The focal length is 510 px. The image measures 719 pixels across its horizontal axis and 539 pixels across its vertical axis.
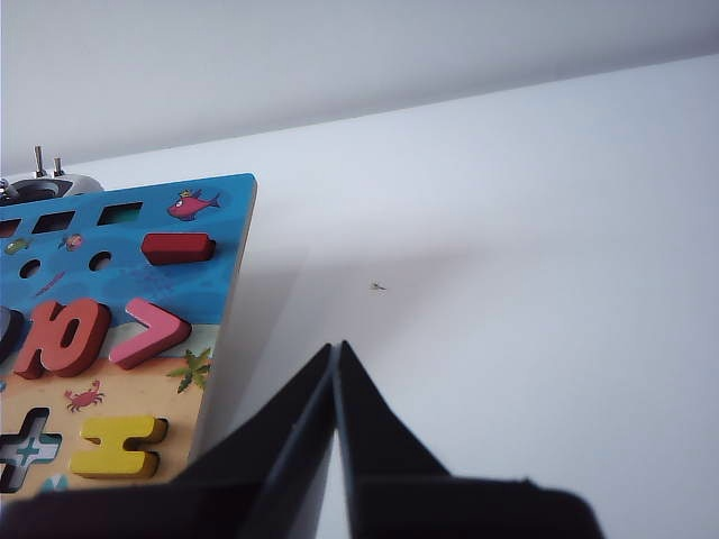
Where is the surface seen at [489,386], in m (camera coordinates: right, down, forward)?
(0.057, 0.055, 0.239)

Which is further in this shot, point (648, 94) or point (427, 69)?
point (427, 69)

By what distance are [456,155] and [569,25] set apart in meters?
0.17

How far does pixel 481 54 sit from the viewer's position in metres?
0.47

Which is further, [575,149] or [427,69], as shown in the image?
[427,69]

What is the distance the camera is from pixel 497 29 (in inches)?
18.10

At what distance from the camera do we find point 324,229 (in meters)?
0.37

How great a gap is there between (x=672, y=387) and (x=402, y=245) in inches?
6.71

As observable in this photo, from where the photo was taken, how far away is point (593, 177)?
0.35 meters

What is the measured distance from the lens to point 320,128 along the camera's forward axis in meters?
0.52

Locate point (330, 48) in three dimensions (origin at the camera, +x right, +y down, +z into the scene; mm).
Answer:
(-33, -208, 486)

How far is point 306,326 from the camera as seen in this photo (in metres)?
0.29

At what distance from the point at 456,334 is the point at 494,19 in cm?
32.3

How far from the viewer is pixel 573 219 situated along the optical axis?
319 millimetres

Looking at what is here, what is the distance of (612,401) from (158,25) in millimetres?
496

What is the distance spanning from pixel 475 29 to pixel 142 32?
0.32m

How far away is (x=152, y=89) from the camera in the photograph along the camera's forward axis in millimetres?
534

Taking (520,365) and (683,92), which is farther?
(683,92)

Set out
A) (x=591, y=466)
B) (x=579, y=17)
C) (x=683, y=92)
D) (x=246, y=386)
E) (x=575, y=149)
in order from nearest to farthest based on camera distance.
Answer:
(x=591, y=466) < (x=246, y=386) < (x=575, y=149) < (x=683, y=92) < (x=579, y=17)

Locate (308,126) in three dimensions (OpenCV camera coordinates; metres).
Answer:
(-0.060, -0.147, 0.529)

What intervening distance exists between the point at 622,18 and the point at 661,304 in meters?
0.31

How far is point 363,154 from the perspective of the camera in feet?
1.48

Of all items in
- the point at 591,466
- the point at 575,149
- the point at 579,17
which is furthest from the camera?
the point at 579,17
